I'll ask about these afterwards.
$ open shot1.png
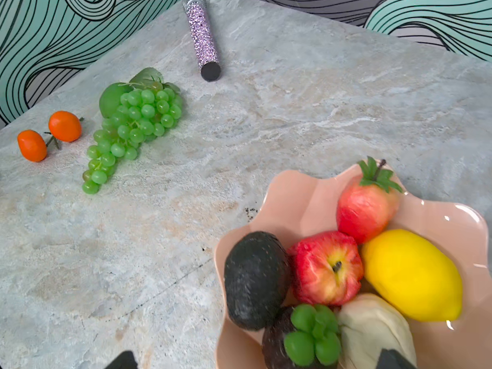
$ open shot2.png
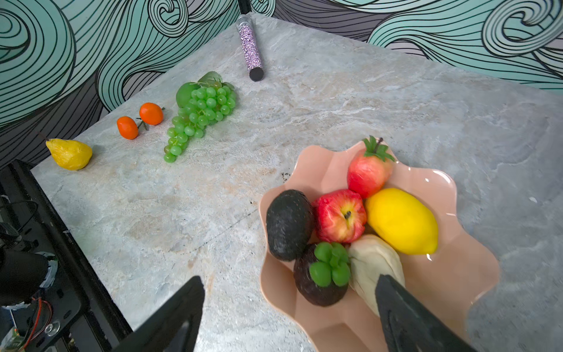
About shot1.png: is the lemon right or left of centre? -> Right
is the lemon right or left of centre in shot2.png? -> Right
